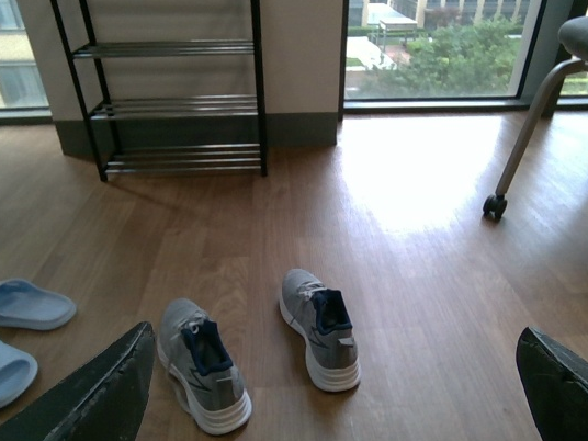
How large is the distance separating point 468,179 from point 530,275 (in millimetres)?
476

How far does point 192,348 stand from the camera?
596mm

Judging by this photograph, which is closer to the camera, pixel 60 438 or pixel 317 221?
pixel 60 438

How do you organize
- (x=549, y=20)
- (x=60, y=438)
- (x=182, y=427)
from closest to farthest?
(x=60, y=438)
(x=182, y=427)
(x=549, y=20)

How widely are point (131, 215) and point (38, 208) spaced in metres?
0.27

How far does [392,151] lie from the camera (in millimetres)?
1508

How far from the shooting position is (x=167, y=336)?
0.68 metres

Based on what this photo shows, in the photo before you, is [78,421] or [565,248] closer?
[78,421]

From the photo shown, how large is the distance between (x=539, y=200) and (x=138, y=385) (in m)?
1.32

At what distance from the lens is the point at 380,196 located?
4.035 feet

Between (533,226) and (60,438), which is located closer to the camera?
(60,438)

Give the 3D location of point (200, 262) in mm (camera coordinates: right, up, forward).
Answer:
(-207, -94, 968)

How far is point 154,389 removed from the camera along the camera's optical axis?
68.1 centimetres

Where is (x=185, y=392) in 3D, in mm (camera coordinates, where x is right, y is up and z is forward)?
(-168, -268, 670)

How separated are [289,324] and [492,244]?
54.8cm

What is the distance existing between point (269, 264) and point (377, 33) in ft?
4.07

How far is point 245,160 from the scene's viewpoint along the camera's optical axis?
56.08 inches

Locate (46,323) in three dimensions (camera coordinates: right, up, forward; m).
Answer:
(-0.455, -0.189, 0.796)

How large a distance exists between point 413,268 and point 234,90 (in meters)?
0.80

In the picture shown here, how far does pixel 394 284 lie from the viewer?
89.1 cm

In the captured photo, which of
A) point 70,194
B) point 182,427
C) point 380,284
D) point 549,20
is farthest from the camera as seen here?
point 549,20

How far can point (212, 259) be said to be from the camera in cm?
97.6

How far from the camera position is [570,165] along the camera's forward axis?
55.05 inches
